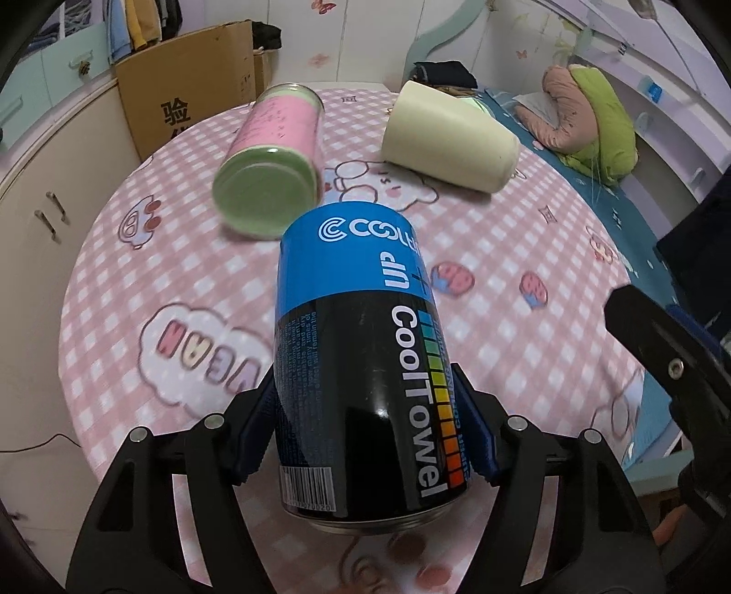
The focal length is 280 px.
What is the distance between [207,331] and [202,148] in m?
0.222

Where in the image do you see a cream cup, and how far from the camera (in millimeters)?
(450, 137), 178 millimeters

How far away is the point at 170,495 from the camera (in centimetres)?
5.2

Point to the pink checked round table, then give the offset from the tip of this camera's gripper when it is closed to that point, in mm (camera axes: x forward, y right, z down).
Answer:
(526, 347), offset (20, 98, -2)

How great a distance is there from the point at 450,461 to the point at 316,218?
0.304ft

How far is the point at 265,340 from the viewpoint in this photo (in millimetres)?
137

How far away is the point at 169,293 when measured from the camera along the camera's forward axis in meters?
0.143

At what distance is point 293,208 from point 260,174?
29mm

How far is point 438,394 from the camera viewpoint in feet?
0.241

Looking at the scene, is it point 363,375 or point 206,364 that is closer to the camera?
point 363,375

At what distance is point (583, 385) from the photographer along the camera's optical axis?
138mm

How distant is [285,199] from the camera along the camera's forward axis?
5.78 inches

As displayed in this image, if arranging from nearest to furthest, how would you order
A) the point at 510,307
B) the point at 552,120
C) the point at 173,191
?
the point at 510,307 → the point at 173,191 → the point at 552,120

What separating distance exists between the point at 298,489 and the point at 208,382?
0.279 feet

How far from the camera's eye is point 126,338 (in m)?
0.123

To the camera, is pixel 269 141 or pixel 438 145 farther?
pixel 438 145

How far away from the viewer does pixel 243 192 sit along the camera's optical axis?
0.137 m

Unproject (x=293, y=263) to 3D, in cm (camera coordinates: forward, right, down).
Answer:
(9.8, -2.6, -1.1)

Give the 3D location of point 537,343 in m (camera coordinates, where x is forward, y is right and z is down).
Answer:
(0.152, 0.109, 0.032)
